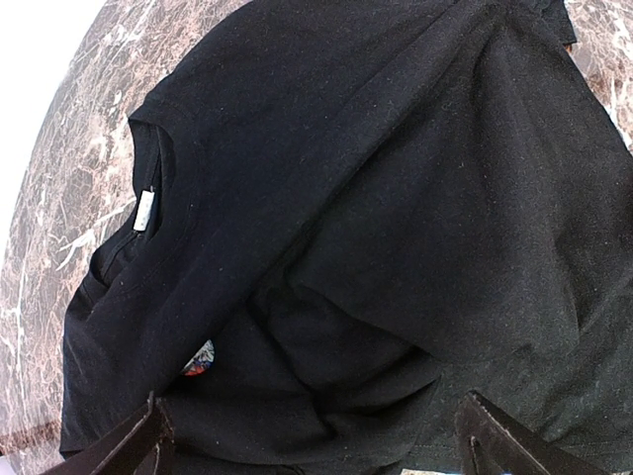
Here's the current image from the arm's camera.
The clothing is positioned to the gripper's right.
